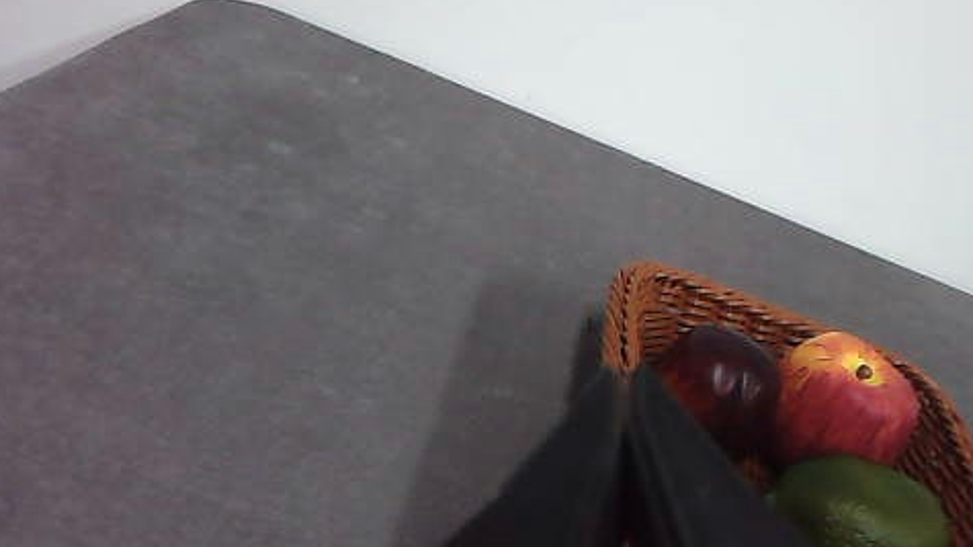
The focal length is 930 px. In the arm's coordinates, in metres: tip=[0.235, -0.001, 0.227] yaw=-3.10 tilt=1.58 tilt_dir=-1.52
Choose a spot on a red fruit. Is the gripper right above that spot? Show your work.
Red fruit: pixel (847, 400)
Where the gripper would land: below the picture
Offset right in the picture: about 0.160 m
Offset up in the picture: about 0.265 m
Picture right, in the arm's axes = (cos(yaw), sin(yaw)) = (cos(-3.10), sin(-3.10)) = (-0.999, -0.042)
Picture up, in the arm's axes = (-sin(yaw), cos(yaw)) = (0.042, -0.999)
Move = offset right * picture right + offset up * picture up = 0.160 * (-0.999, -0.042) + 0.265 * (0.042, -0.999) = (-0.149, -0.271) m
Goal = tip + move = (0.235, -0.001) + (-0.149, -0.271) = (0.086, -0.272) m
Length of the move = sqrt((-0.149)^2 + (-0.271)^2) = 0.309 m
Lined up (within 0.02 m)? 0.309 >= 0.02, so no
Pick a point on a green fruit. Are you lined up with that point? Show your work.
Green fruit: pixel (869, 517)
Where the gripper would land: below the picture
Offset right in the picture: about 0.168 m
Offset up in the picture: about 0.211 m
Picture right, in the arm's axes = (cos(yaw), sin(yaw)) = (cos(-3.10), sin(-3.10)) = (-0.999, -0.042)
Picture up, in the arm's axes = (-sin(yaw), cos(yaw)) = (0.042, -0.999)
Move = offset right * picture right + offset up * picture up = 0.168 * (-0.999, -0.042) + 0.211 * (0.042, -0.999) = (-0.159, -0.218) m
Goal = tip + move = (0.235, -0.001) + (-0.159, -0.218) = (0.076, -0.219) m
Length of the move = sqrt((-0.159)^2 + (-0.218)^2) = 0.270 m
Lined up (within 0.02 m)? 0.270 >= 0.02, so no
